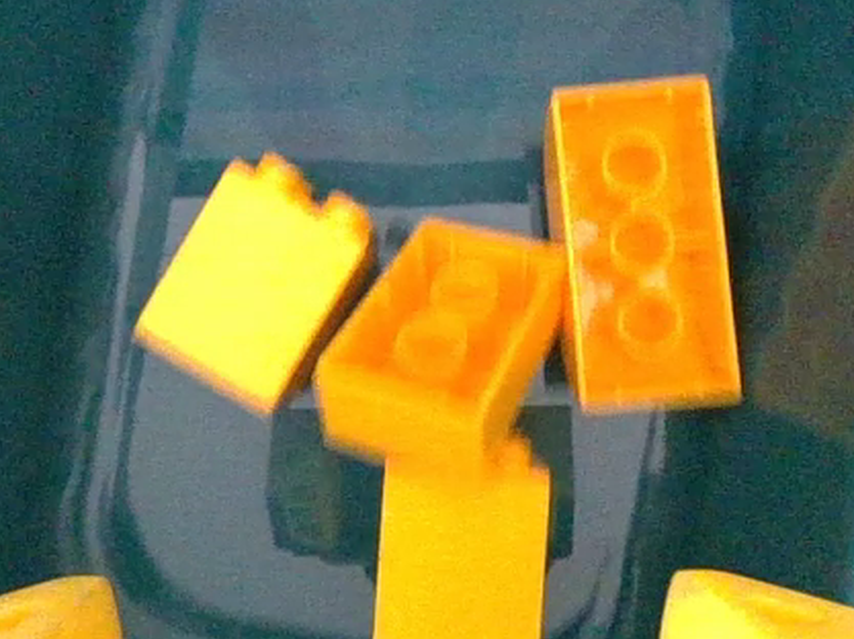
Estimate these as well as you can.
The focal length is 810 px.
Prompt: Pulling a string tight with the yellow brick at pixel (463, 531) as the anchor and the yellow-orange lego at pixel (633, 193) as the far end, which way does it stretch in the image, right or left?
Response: right

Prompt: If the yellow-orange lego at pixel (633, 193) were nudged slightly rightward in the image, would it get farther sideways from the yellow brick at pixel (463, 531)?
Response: yes

